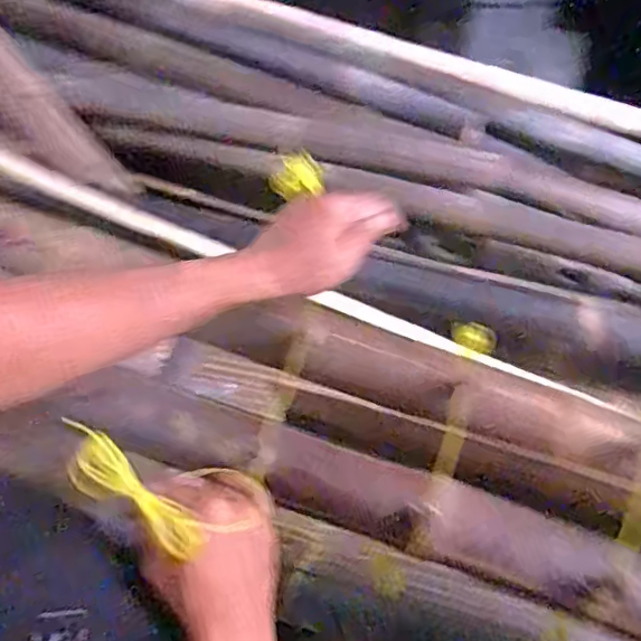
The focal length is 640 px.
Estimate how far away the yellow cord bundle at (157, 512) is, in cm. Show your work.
Edge pixels: (72, 457), (272, 519)
Real span ≈ 13.5 cm
Span in the image = √((272 - 72)² + (519 - 457)²) = 209 px
Depth = focal length × real span / span in the image = 640 × 13.5 / 209 = 41.3 cm
